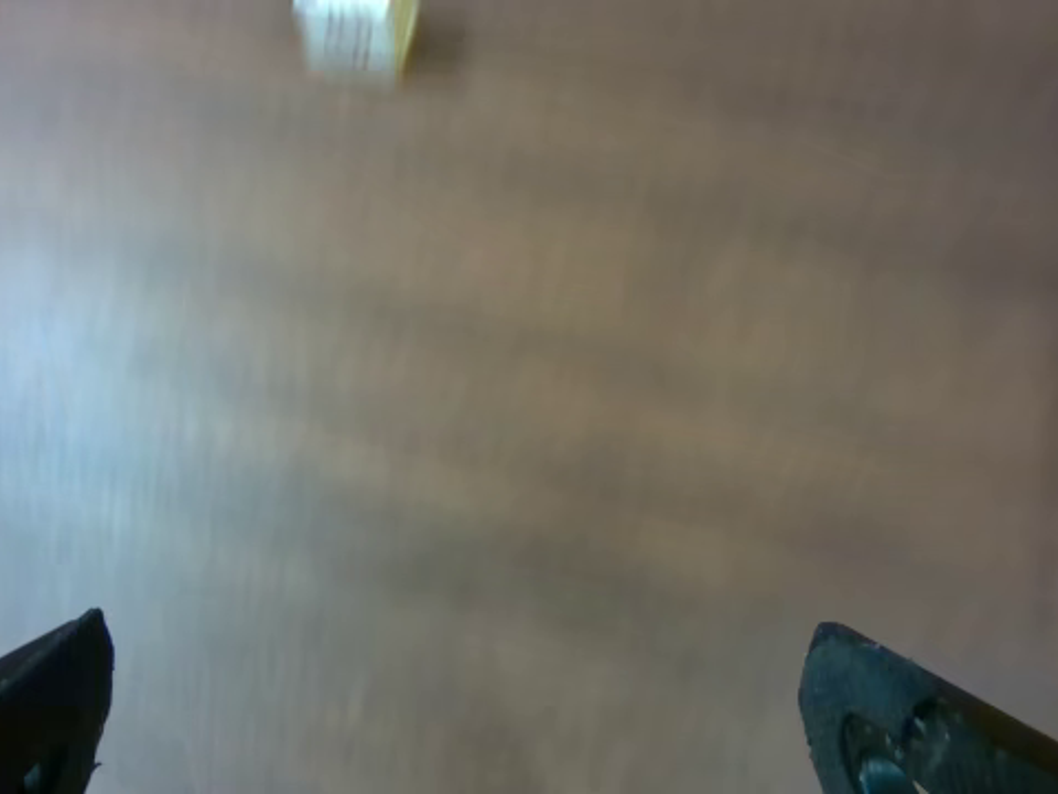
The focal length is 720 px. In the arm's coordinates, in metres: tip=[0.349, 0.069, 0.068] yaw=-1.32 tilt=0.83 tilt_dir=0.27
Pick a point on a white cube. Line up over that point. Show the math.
White cube: at (355, 31)
Where the gripper would land: (465, 673)
Error right in the picture ≈ -0.036 m
Error up in the picture ≈ 0.191 m
Picture right, in the arm's axes = (cos(yaw), sin(yaw)) = (cos(-1.32), sin(-1.32)) = (0.248, -0.969)
Picture up, in the arm's axes = (-sin(yaw), cos(yaw)) = (0.969, 0.248)
Move = error right · picture right + error up · picture up = -0.036 · (0.248, -0.969) + 0.191 · (0.969, 0.248) = (0.176, 0.082) m
Goal = tip + move = (0.349, 0.069) + (0.176, 0.082) = (0.525, 0.151) m
Length of the move = √(0.176² + 0.082²) = 0.194 m
Already lined up (within 0.02 m)? 0.194 ≥ 0.02, so no
